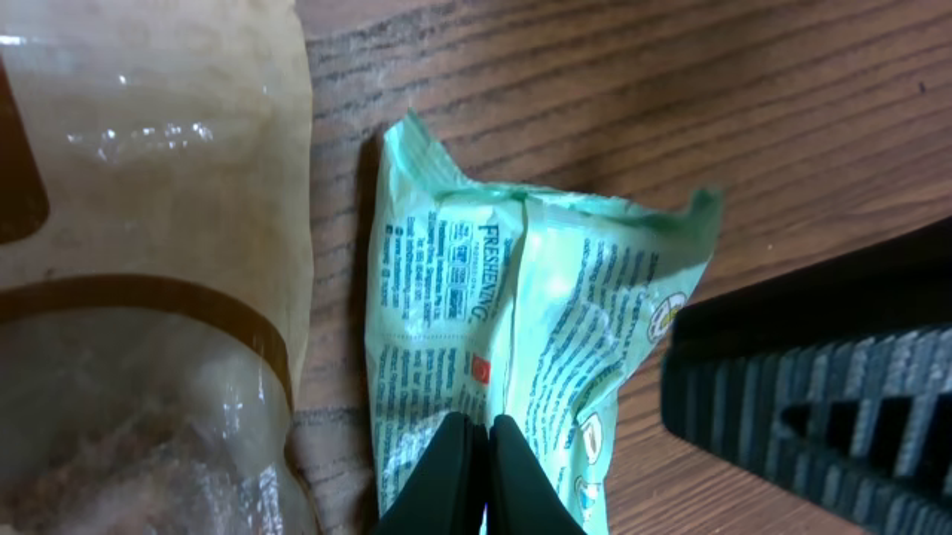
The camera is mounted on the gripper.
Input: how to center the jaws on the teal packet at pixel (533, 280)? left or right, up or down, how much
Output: Go 1 cm to the right and 3 cm up.
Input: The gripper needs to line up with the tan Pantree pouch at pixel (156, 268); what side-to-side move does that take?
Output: It's 6 cm to the left.
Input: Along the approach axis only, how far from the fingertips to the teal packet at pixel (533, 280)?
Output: Approximately 1 cm.
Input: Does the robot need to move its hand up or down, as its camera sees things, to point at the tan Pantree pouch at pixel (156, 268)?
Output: Up, toward the tan Pantree pouch at pixel (156, 268).
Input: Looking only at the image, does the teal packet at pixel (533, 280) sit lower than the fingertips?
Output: No.
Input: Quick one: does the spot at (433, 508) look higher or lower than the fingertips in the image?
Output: The spot at (433, 508) is lower in the image.
